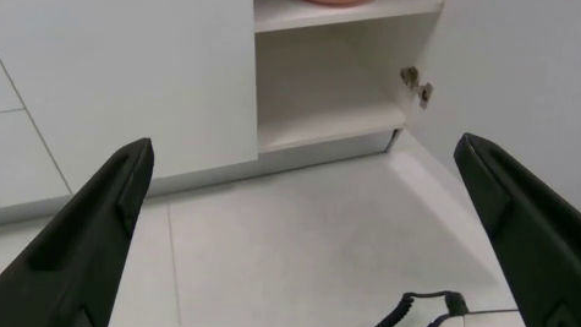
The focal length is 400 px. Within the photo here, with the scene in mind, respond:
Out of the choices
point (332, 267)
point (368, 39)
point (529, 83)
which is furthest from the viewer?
point (368, 39)

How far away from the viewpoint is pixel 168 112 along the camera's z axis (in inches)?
27.89

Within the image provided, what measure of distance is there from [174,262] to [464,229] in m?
0.614

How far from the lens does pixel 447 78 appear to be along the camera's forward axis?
78.7cm

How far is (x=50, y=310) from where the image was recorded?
0.069 m

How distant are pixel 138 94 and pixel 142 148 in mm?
594

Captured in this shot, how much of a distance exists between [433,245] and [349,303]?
0.231m

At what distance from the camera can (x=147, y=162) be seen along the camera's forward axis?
12.4cm

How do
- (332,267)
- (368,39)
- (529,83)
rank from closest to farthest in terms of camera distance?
(529,83) → (332,267) → (368,39)

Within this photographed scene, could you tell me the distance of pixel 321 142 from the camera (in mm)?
935

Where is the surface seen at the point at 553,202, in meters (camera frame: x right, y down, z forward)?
(0.062, 0.009, 0.095)

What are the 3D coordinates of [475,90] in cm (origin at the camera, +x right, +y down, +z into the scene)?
(33.3, -13.1, 73.1)

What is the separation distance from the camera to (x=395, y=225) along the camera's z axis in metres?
0.865

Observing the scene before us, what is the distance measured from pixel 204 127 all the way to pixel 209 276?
0.285m

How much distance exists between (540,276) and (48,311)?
0.101m

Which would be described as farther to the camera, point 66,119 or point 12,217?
point 12,217

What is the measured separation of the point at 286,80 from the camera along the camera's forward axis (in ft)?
3.325

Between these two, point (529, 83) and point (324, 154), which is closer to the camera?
point (529, 83)

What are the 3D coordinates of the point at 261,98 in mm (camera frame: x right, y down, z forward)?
(-70, -153, 963)

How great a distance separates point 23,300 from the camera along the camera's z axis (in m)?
0.069

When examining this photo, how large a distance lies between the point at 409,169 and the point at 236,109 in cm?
46.2

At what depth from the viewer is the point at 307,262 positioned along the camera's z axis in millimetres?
794

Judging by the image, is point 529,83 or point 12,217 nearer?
point 529,83
